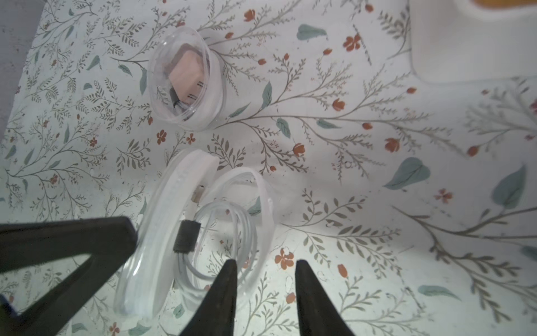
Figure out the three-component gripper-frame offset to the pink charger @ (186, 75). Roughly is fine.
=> To get to the pink charger @ (186, 75): 3 in to the left, 3 in up and 6 in forward.
